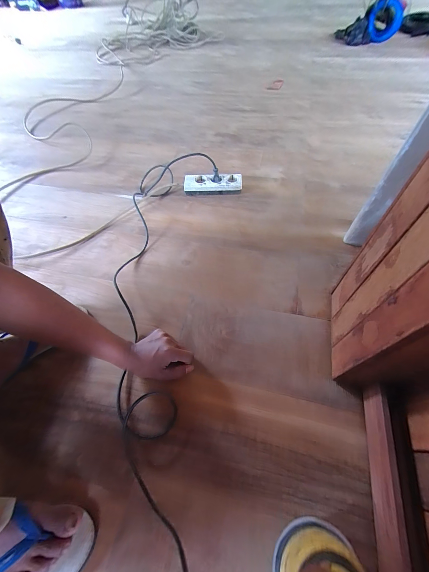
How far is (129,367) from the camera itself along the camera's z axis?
45.5 cm

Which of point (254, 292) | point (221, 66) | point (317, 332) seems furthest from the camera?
point (221, 66)

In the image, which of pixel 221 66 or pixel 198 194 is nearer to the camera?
pixel 198 194

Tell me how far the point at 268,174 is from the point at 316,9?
195.0cm

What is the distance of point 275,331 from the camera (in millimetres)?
522

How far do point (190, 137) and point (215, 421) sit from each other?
3.448 ft

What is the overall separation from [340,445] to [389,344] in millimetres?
230

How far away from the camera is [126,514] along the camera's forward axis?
1.235 ft

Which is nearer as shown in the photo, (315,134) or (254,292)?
(254,292)

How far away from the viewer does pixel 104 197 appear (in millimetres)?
813

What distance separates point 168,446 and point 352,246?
2.084 feet

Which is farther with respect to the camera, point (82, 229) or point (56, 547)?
point (82, 229)

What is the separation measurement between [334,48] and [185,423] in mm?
1992

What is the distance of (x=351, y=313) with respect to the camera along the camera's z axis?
1.411 ft

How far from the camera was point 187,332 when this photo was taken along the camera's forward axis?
536 mm

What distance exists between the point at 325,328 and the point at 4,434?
2.217 feet

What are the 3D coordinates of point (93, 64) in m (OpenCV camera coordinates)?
(-0.849, -1.557, 1.660)

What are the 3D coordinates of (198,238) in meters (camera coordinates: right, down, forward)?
(-0.047, -0.140, 0.692)

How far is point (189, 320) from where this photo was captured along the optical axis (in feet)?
1.80

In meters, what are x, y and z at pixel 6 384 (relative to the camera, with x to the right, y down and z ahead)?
(-0.423, 0.200, 0.481)

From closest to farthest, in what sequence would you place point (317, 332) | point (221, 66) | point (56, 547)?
point (56, 547)
point (317, 332)
point (221, 66)

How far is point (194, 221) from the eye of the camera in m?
0.73

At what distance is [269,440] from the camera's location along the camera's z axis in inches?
16.44
